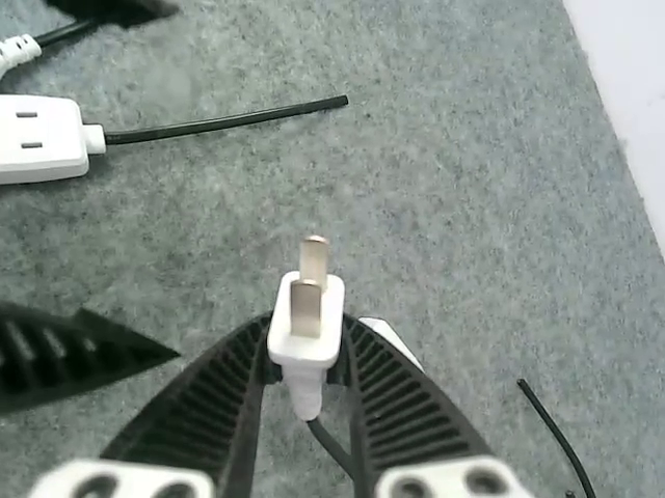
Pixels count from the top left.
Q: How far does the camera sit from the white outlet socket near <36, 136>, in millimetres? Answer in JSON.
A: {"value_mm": 179}
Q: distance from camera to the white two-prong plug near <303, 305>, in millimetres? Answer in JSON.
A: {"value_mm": 103}
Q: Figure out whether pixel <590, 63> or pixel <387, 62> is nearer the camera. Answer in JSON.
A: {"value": "pixel <387, 62>"}
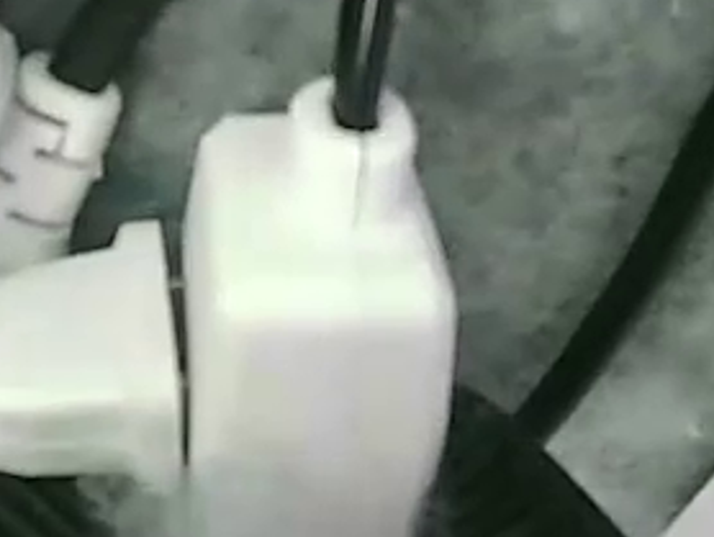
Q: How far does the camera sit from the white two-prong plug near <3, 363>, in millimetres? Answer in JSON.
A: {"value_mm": 105}
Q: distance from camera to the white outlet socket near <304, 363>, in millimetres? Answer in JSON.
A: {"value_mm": 102}
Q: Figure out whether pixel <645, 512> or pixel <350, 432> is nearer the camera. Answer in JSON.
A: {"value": "pixel <350, 432>"}
